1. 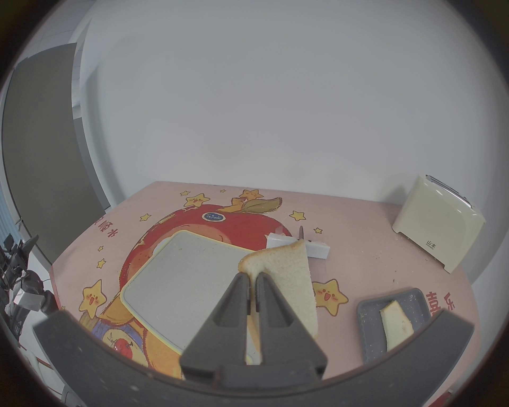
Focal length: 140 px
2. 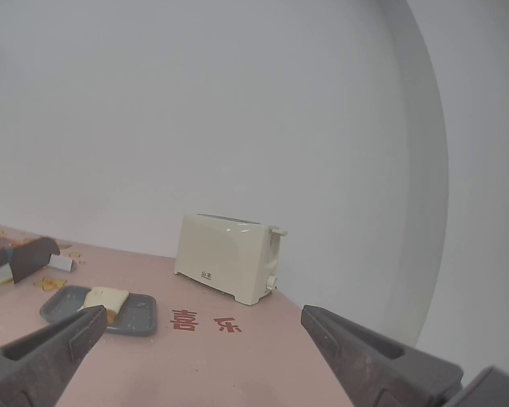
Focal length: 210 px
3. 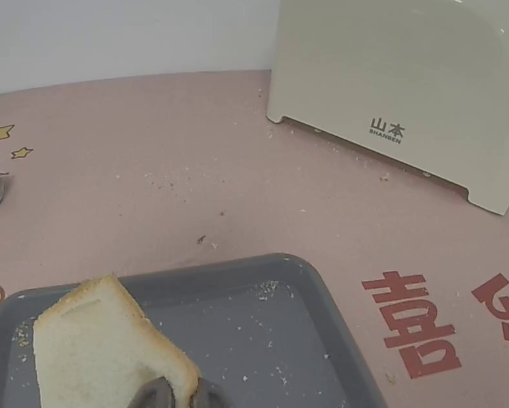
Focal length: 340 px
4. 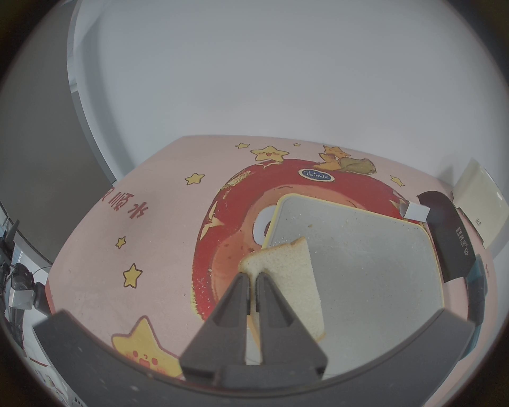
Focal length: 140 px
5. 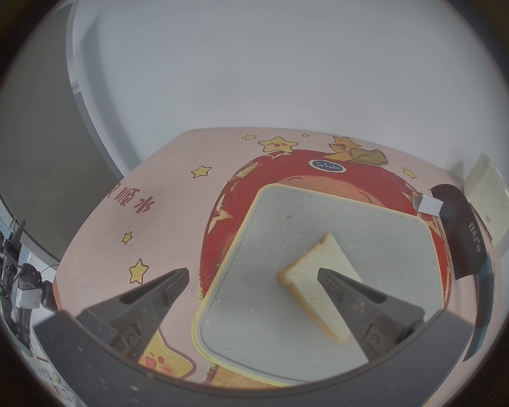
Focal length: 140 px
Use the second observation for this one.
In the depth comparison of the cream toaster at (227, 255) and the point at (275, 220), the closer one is the cream toaster at (227, 255).
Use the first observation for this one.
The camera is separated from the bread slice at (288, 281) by 9 cm.
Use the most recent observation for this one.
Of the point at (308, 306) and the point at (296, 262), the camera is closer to the point at (308, 306).
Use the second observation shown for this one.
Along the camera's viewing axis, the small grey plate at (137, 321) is 23 cm out.
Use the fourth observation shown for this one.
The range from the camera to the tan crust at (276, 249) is 10 cm.
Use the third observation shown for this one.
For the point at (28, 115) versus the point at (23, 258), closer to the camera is the point at (23, 258).
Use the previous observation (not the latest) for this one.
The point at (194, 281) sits 12 cm from the camera.
